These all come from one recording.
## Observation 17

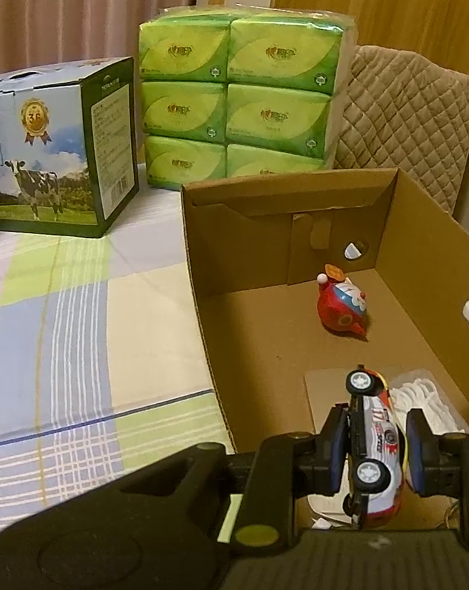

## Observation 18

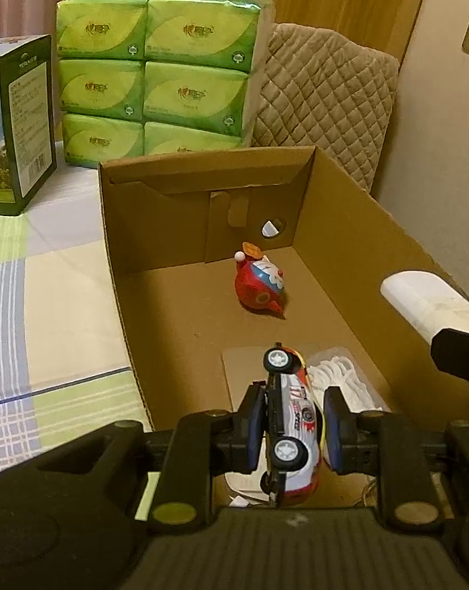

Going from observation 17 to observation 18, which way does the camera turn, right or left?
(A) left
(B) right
(B) right

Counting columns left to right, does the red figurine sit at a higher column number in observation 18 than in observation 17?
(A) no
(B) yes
(A) no

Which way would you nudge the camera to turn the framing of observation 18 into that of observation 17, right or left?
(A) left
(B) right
(A) left

